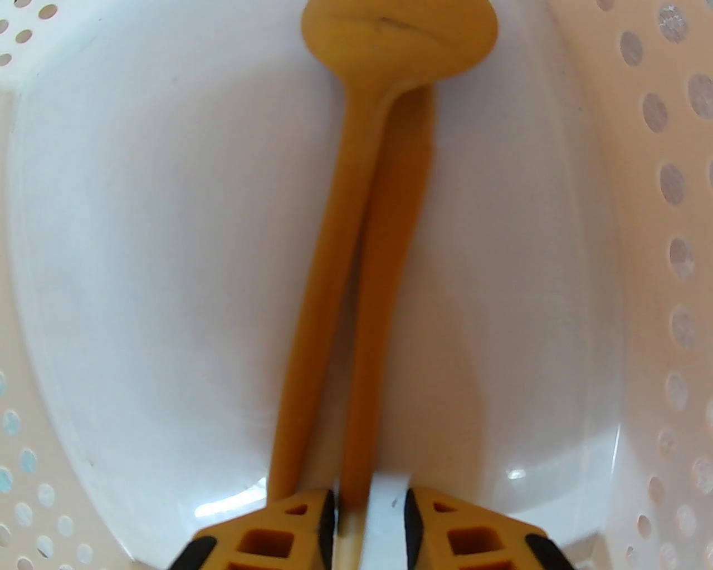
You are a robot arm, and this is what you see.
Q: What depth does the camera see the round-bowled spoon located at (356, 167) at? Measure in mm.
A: Roughly 69 mm.
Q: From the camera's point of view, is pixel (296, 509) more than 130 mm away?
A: No.
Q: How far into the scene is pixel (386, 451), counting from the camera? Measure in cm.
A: Roughly 8.6 cm.
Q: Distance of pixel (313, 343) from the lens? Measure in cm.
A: Roughly 7.7 cm.
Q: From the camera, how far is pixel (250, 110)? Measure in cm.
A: Roughly 7.2 cm.
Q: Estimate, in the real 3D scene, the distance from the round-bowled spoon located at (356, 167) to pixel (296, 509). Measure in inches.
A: Roughly 2.9 in.
